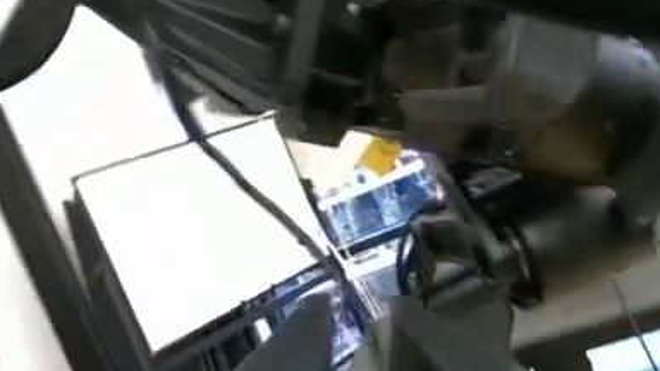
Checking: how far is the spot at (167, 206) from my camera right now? 2.67m
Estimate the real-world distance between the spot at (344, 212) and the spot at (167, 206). 1.04m
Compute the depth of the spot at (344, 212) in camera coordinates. 3.23m
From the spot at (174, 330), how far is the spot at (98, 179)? 0.78m
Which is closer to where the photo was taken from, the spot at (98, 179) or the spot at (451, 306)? The spot at (451, 306)
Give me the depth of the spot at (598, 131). 0.20m
